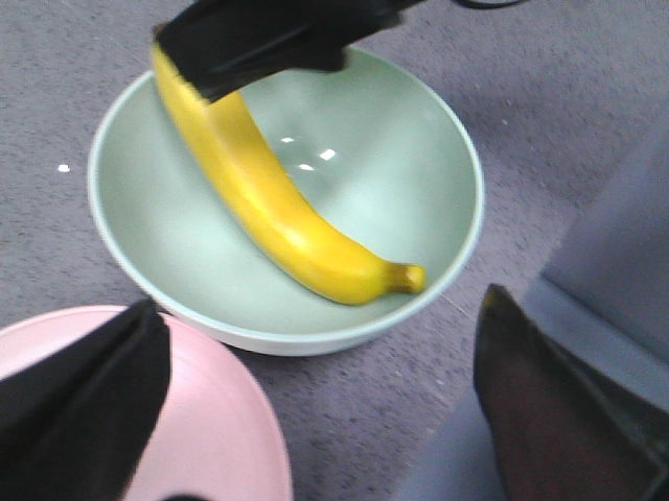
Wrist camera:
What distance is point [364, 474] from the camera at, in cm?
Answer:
approximately 26.9 cm
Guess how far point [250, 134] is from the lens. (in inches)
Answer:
approximately 11.2 in
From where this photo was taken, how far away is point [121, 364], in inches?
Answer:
approximately 3.4 in
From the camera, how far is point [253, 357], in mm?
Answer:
approximately 295 mm
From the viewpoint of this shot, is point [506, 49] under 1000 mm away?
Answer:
yes
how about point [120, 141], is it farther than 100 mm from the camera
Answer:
yes
